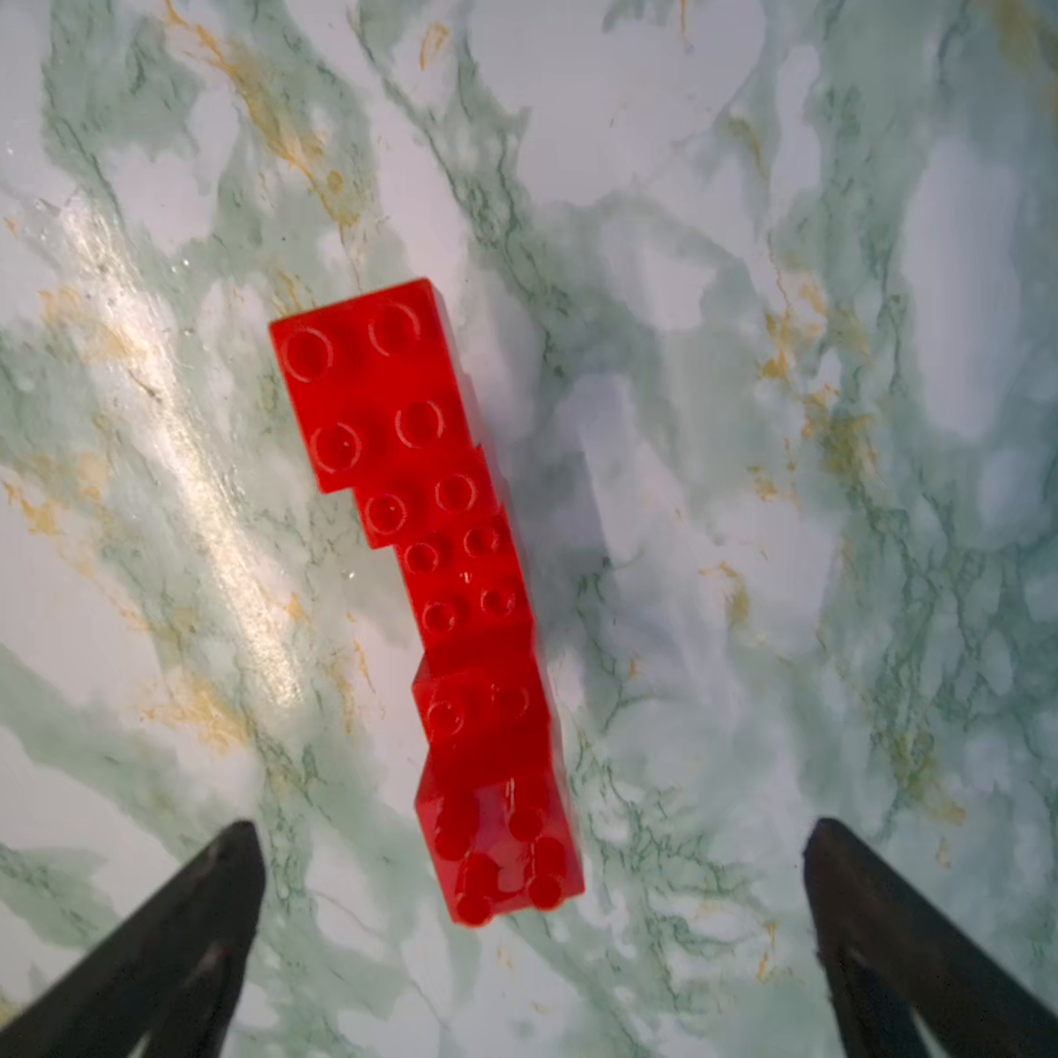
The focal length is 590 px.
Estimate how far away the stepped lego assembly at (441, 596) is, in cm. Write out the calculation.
True span ≈ 12.5 cm
Opposite edges: (350, 299), (537, 908)
Span in pixels = √((537 − 350)² + (908 − 299)²) = 637 px
Depth = focal length × true span / span in pixels = 590 × 12.5 / 637 = 11.6 cm
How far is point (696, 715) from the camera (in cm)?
21.1
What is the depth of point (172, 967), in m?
0.072
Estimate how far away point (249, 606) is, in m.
0.198
